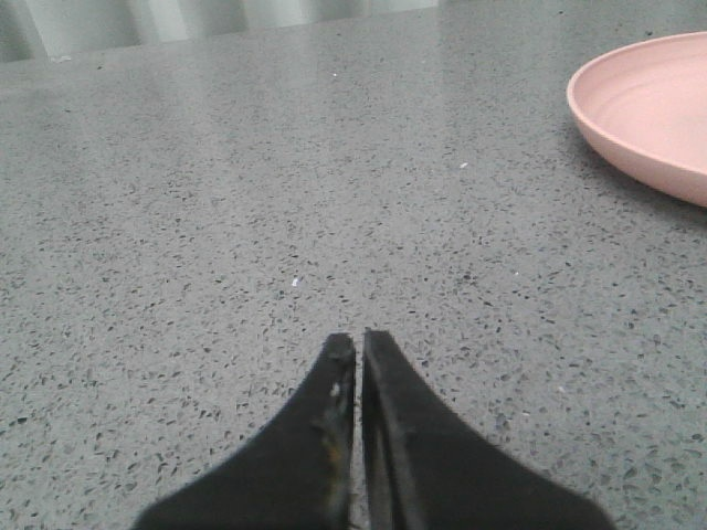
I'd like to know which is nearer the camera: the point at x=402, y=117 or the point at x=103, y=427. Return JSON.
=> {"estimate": "point at x=103, y=427"}
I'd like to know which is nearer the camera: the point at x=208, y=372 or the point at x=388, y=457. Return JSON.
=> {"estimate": "point at x=388, y=457"}
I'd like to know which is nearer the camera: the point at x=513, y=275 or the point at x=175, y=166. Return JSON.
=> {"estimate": "point at x=513, y=275"}
